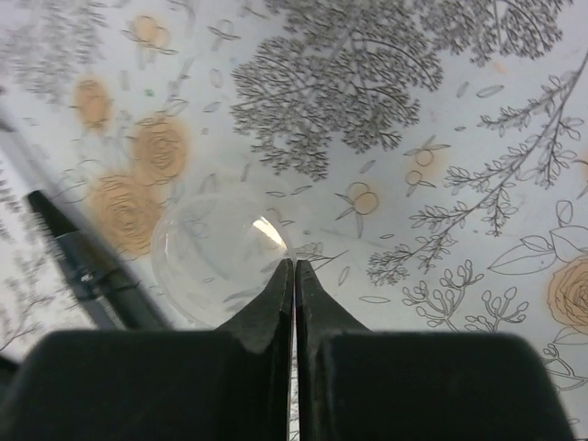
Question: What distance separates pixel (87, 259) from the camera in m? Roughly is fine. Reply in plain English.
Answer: Looks like 0.18 m.

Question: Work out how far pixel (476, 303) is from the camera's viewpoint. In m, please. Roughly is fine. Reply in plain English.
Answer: The depth is 0.16 m.

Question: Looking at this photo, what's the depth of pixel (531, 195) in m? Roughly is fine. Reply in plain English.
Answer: The camera is 0.14 m from pixel (531, 195).

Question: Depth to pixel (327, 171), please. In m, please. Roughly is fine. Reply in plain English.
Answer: 0.16 m or so.

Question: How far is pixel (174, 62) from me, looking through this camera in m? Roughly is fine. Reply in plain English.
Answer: 0.15 m or so.

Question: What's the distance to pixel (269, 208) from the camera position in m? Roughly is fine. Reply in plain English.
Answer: Somewhere near 0.17 m.

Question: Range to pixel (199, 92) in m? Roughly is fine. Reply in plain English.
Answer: It's roughly 0.16 m from the lens.

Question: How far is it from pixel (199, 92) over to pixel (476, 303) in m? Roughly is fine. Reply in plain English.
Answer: ~0.15 m

